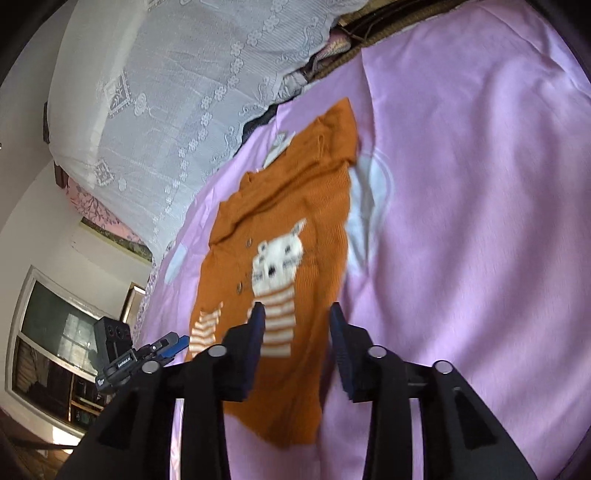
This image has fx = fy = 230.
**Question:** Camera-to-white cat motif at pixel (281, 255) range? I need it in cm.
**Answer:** It's 21.9 cm away.

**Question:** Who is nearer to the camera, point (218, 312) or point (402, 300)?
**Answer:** Closer: point (402, 300)

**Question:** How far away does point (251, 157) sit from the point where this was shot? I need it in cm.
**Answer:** Approximately 53.1 cm.

